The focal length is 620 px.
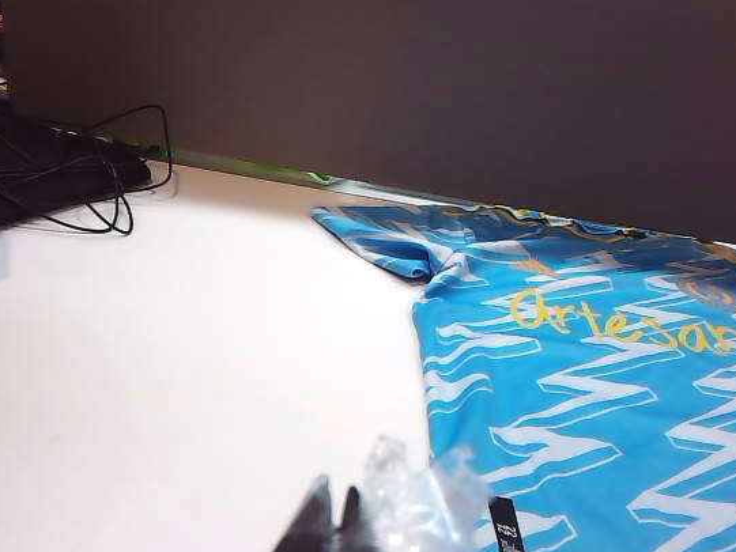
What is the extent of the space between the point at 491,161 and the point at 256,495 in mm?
512

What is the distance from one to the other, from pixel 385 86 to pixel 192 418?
1.464ft

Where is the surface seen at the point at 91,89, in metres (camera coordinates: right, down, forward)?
(-0.308, -0.210, 0.706)

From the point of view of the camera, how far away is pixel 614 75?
2.172 ft

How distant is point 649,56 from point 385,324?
0.426 metres

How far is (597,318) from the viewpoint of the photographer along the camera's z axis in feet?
1.822

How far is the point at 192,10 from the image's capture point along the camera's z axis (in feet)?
2.142

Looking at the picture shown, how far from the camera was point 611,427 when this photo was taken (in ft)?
1.354

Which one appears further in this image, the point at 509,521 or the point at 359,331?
the point at 359,331

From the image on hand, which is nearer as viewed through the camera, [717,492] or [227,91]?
[717,492]

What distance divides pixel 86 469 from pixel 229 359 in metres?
0.120

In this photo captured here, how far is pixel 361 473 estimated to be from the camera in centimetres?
35.0

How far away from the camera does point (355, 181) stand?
751mm

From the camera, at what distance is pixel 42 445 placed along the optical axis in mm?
335

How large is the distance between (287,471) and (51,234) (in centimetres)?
33.6

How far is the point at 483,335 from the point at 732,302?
1.086ft

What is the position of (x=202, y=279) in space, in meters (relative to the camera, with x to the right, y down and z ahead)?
(-0.137, 0.003, 0.518)

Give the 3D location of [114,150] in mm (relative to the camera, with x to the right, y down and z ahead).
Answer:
(-278, -139, 695)

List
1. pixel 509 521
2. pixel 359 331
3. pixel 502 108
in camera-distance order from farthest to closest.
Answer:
pixel 502 108, pixel 359 331, pixel 509 521

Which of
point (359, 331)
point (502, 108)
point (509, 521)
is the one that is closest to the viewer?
point (509, 521)

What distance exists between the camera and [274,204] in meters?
0.694

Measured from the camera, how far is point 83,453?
335 mm
